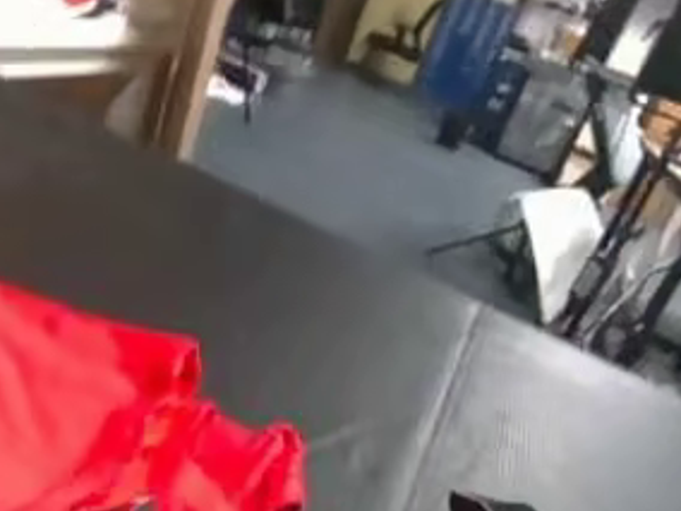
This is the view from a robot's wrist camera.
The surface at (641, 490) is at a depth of 39 cm.
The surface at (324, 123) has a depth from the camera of 490 cm.
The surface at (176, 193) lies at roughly 53 cm from the camera.
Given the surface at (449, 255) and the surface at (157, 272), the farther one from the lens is the surface at (449, 255).
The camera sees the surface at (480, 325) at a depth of 51 cm.
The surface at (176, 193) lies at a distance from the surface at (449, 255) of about 297 cm.
